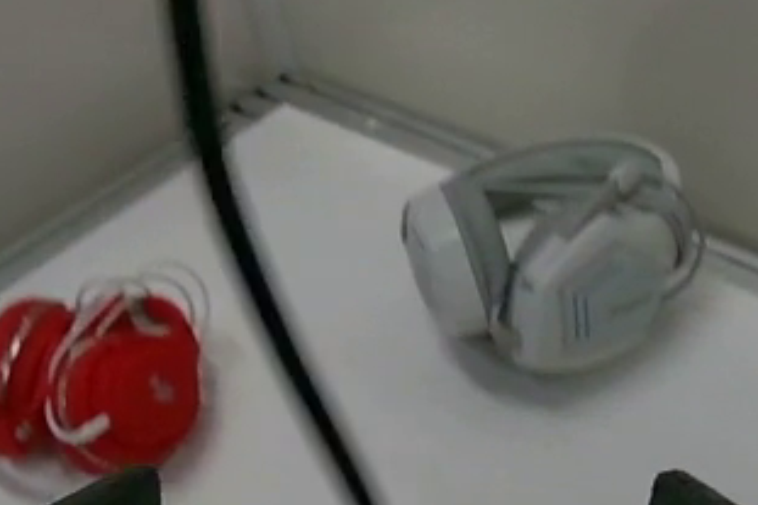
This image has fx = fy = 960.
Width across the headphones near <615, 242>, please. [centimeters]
approximately 16.7 cm

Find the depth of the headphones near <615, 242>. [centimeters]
approximately 53.2 cm

